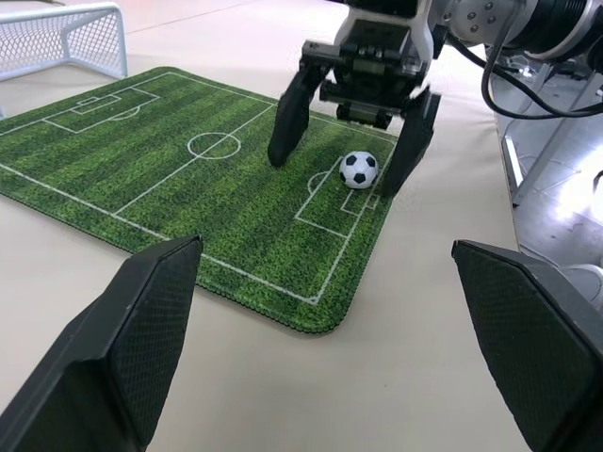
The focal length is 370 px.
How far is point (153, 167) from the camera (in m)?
0.222
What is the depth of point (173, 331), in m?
0.081
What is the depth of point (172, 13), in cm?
51.8
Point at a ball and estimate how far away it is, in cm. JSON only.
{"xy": [359, 169], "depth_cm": 22.7}
